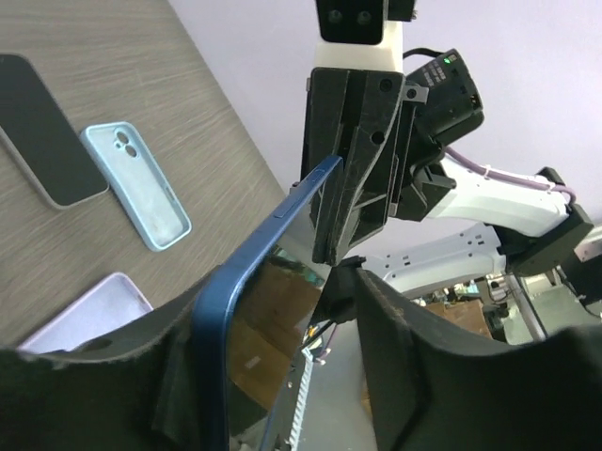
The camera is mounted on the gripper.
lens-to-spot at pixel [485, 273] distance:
20.2 in
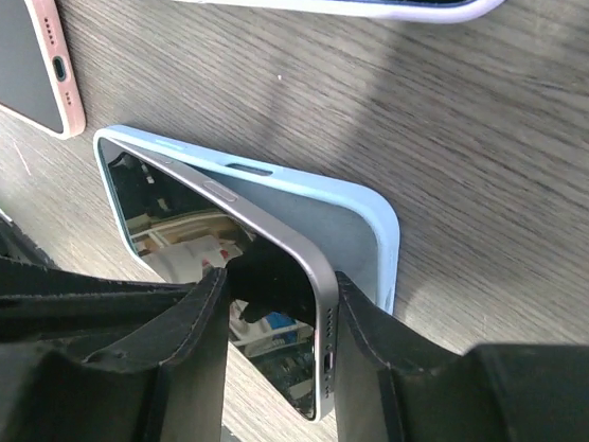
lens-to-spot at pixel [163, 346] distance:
3.0 in
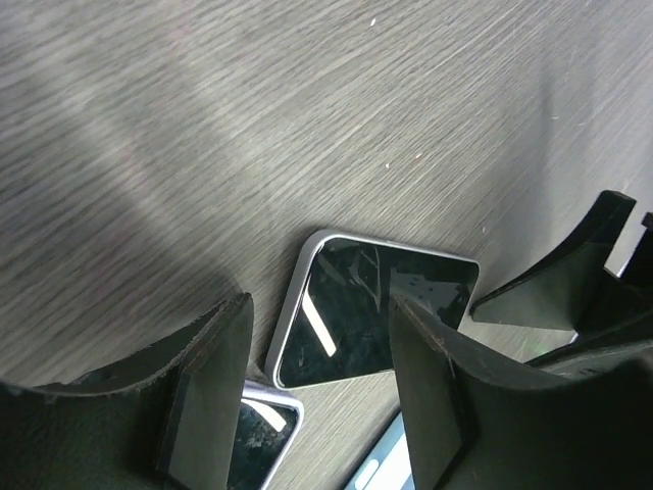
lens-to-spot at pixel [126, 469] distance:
2.4 in
